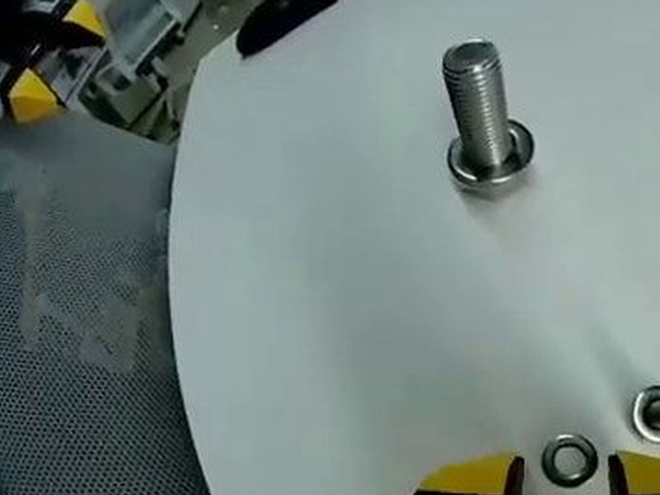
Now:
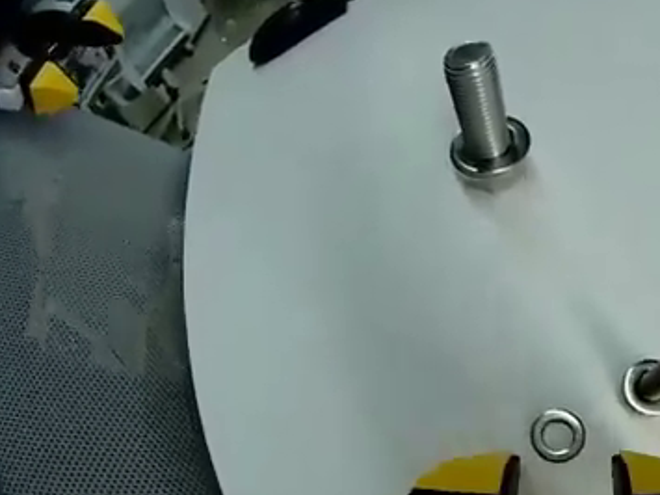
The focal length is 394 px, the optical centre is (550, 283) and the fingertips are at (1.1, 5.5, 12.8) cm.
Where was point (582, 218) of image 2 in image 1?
[588, 230]
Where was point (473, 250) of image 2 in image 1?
[472, 261]
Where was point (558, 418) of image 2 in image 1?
[569, 442]
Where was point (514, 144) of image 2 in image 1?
[516, 151]
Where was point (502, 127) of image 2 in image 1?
[504, 132]
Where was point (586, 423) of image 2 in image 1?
[597, 446]
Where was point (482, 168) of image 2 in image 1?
[482, 176]
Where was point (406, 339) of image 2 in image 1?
[402, 356]
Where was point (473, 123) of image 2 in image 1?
[473, 129]
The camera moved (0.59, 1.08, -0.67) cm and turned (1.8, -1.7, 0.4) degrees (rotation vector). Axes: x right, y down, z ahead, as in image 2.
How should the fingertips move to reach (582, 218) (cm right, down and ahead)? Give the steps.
In image 1: (588, 230)
Lens distortion: small
Corrected for the turn = (588, 230) rotated by (-1.8, 1.7, -0.4) degrees = (599, 242)
Parallax in y = 242 − 218 = 24 px
Pixels from centre = 242 − 283 = -41 px
Depth = (focal length × move down − pixels from centre × move ahead) / parallax = (394 × 1.08 − (-41) × (-0.67)) / 24 = (425.52 − 27.47) / 24 = 398.05 / 24 = 16.6 cm
Right of the camera = (x − centre x) × depth / focal length = (582 − 550) × 16.6 / 394 = 1.3 cm
Down from the camera = (y − centre y) × depth / focal length = (218 − 283) × 16.6 / 394 = -2.7 cm
Offset = (right, down, depth) − fingertips = (1.3, -2.7, 16.6) − (1.1, 5.5, 12.8) = (0.2, -8.2, 3.8) cm
Is that point where the fingertips would close? no
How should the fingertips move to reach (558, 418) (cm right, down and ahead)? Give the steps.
In image 1: (569, 442)
Lens distortion: small
Corrected for the turn = (569, 442) rotated by (-1.8, 1.7, -0.4) degrees = (582, 457)
Parallax in y = 457 − 418 = 39 px
Pixels from centre = 457 − 283 = 174 px
Depth = (focal length × move down − pixels from centre × move ahead) / parallax = (394 × 1.08 − 174 × (-0.67)) / 39 = (425.52 − (-116.58)) / 39 = 542.1 / 39 = 13.9 cm
Right of the camera = (x − centre x) × depth / focal length = (558 − 550) × 13.9 / 394 = 0.3 cm
Down from the camera = (y − centre y) × depth / focal length = (418 − 283) × 13.9 / 394 = 4.8 cm
Offset = (right, down, depth) − fingertips = (0.3, 4.8, 13.9) − (1.1, 5.5, 12.8) = (-0.8, -0.7, 1.1) cm
Is that point where the fingertips would close? maybe
